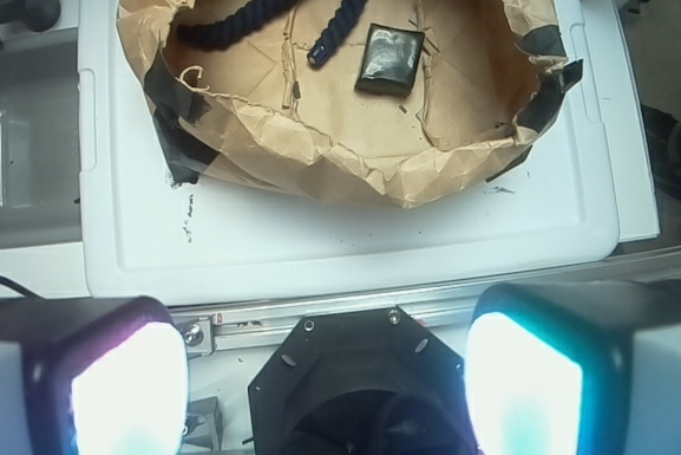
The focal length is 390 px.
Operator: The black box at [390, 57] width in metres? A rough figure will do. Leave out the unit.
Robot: 0.04
